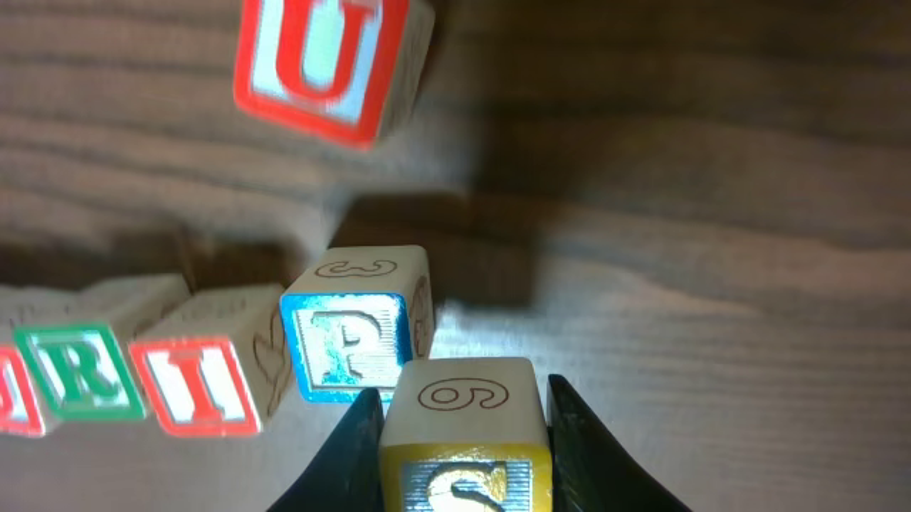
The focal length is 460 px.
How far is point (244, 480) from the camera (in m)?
0.171
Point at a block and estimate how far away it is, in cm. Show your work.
Position in the image: (463, 441)
Edges: (382, 435), (547, 435)
Span in the image = 547 - 382 = 165 px
Real span ~ 2.8 cm
Depth = focal length * real span / span in the image = 460 * 2.8 / 165 = 7.8 cm
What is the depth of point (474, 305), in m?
0.134
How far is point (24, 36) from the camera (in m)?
0.122
